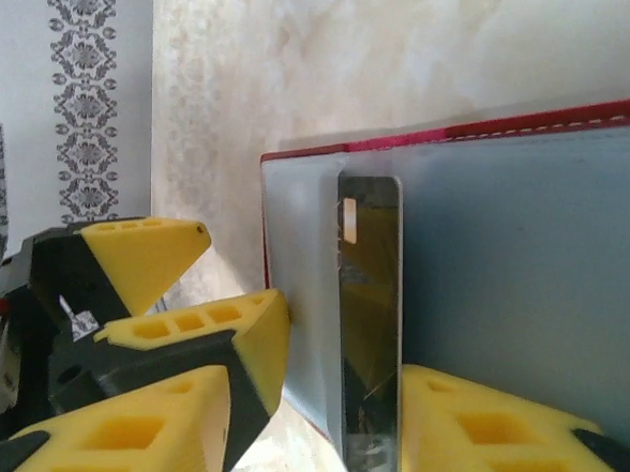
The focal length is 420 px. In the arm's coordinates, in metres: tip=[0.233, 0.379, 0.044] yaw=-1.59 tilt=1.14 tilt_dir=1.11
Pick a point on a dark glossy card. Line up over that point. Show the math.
Dark glossy card: pixel (370, 287)
Where the gripper would land: (373, 372)
Offset right in the picture ~ -0.002 m
Offset up in the picture ~ 0.021 m
Picture right, in the arm's axes = (cos(yaw), sin(yaw)) = (cos(-1.59), sin(-1.59)) = (-0.019, -1.000)
Picture up, in the arm's axes = (-sin(yaw), cos(yaw)) = (1.000, -0.019)
Move = offset right * picture right + offset up * picture up = -0.002 * (-0.019, -1.000) + 0.021 * (1.000, -0.019) = (0.021, 0.002) m
Target = tip + move = (0.233, 0.379) + (0.021, 0.002) = (0.254, 0.381) m
Length of the move = sqrt(0.021**2 + 0.002**2) = 0.021 m
Already lined up (within 0.02 m)? 0.021 >= 0.02, so no
